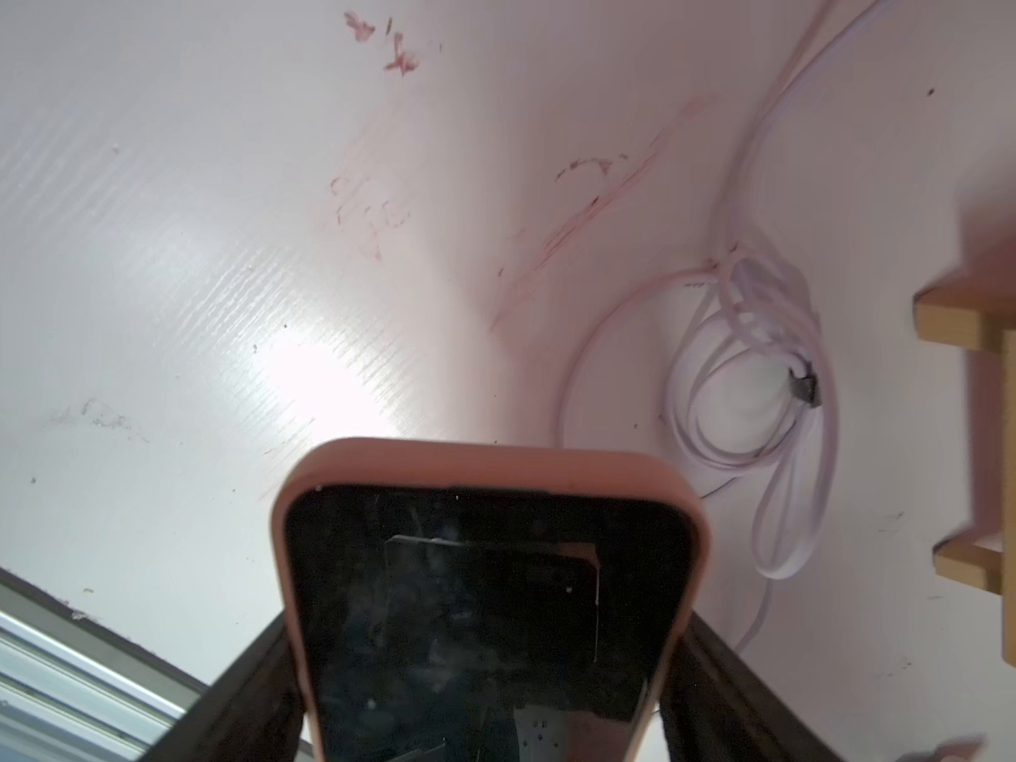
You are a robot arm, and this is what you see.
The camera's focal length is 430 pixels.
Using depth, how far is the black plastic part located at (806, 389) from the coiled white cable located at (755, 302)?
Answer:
Roughly 0.042 metres.
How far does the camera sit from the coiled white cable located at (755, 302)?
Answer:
Roughly 0.179 metres.
